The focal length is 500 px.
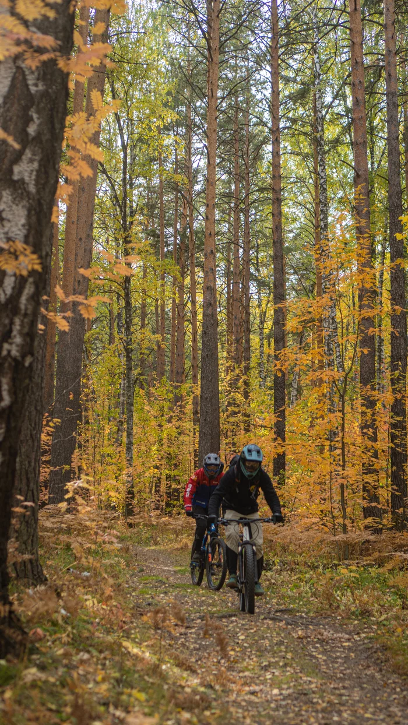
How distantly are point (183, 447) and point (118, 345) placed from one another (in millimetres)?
4858

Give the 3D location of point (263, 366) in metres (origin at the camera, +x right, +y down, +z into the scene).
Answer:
(3.44, 0.22, 28.77)

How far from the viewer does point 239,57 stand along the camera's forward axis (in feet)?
42.2

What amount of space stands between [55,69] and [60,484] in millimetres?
8371

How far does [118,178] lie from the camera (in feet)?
58.6

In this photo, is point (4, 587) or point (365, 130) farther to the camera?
point (365, 130)

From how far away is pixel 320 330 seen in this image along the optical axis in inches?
518

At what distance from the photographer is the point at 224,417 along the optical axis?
1956 centimetres

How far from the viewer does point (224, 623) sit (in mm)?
5793

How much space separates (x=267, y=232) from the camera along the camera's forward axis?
28438 millimetres

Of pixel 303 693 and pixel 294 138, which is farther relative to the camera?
pixel 294 138

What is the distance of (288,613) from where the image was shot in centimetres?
641

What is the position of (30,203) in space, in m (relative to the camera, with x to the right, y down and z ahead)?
(-1.03, -0.94, 2.95)

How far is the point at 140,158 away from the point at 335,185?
8.76 meters

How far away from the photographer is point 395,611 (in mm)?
6203

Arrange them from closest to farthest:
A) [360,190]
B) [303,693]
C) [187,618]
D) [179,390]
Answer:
1. [303,693]
2. [187,618]
3. [360,190]
4. [179,390]

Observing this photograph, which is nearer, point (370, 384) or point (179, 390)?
point (370, 384)

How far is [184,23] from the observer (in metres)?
14.1

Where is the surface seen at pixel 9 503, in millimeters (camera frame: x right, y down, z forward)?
(-1139, 828, 2926)

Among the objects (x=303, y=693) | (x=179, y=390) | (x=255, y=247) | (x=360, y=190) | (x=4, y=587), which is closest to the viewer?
(x=4, y=587)

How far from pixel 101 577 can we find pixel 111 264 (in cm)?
418

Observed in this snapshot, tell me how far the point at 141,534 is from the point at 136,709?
1229cm

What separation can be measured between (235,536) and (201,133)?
1883 cm
